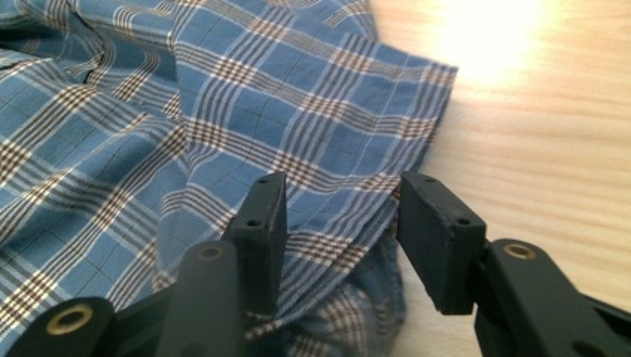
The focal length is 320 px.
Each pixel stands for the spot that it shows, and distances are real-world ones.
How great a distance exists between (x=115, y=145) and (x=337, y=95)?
106mm

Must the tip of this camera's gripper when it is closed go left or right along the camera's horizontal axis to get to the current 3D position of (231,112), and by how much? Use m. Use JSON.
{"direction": "left", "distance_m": 0.048}

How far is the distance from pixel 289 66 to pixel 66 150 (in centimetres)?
11.5

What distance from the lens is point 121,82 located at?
18.6 centimetres

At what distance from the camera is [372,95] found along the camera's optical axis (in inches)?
6.25

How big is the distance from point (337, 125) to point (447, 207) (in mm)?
82

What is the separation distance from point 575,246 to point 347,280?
0.335 ft

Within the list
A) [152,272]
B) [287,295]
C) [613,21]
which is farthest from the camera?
[613,21]

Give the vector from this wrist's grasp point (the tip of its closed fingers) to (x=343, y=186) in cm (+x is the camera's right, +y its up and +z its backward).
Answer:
(0.2, 0.5, -1.5)

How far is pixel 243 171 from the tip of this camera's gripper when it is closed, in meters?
0.05

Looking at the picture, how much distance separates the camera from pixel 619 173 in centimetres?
14.0

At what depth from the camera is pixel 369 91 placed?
16.0 centimetres

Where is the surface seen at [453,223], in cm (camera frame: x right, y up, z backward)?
(3.1, -1.0, -7.2)

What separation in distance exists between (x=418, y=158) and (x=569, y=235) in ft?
0.24

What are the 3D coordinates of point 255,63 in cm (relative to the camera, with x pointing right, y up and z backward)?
(-3.0, 5.9, -16.3)

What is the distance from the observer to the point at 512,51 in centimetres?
17.6

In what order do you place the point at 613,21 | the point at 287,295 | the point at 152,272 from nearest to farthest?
the point at 287,295 < the point at 152,272 < the point at 613,21

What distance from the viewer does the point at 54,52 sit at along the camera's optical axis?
0.21m

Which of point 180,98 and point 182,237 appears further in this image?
point 180,98

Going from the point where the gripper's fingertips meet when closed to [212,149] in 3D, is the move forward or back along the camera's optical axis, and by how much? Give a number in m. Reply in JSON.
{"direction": "forward", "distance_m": 0.038}

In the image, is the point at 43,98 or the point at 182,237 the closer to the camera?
the point at 182,237

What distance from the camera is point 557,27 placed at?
0.592 ft

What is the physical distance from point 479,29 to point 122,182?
0.21 m

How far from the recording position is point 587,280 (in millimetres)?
125

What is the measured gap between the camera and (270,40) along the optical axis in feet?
0.56

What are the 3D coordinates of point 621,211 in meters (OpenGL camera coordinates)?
(0.128, -0.014, -0.134)

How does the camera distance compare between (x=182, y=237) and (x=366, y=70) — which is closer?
(x=182, y=237)
